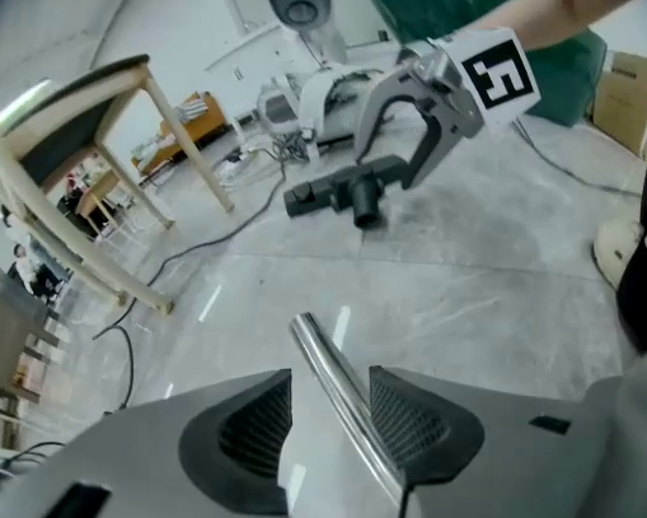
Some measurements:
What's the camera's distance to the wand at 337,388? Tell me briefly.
141 millimeters.
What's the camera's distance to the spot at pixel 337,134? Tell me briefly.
508 millimeters.
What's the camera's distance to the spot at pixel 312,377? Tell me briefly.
183 millimeters.
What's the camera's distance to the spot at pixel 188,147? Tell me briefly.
357 millimeters.
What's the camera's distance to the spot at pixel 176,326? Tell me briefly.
284 millimeters.
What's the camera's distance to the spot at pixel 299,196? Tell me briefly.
347 millimeters.
